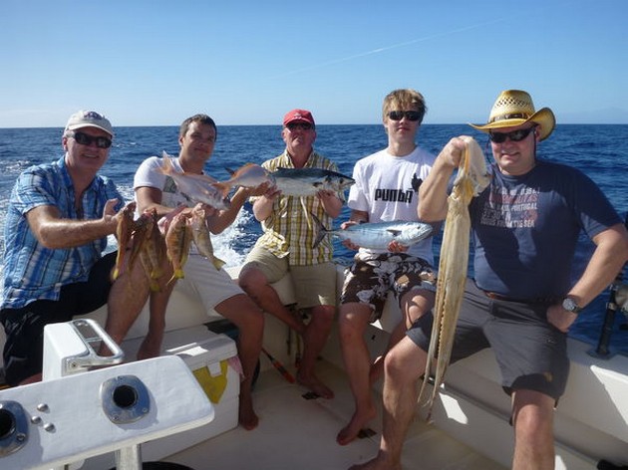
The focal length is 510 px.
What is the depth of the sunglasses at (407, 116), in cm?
230.0
